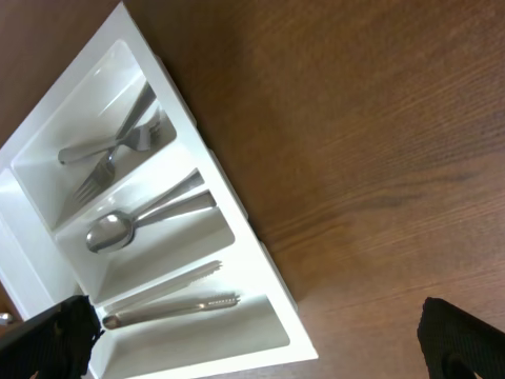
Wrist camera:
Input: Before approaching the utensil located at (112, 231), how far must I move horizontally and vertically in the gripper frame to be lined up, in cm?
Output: It's 16.8 cm to the left and 13.8 cm down.
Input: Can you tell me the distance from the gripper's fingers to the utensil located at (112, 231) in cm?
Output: 34.3 cm, roughly.
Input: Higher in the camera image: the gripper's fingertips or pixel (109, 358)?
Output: The gripper's fingertips are higher in the camera image.
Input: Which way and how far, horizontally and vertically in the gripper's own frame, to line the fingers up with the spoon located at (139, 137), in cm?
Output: The alignment correction needed for the spoon located at (139, 137) in the gripper frame is 12.1 cm to the left and 2.7 cm down.
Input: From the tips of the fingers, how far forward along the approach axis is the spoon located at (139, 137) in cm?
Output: Around 27.1 cm forward.
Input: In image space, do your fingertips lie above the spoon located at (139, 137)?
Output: No.
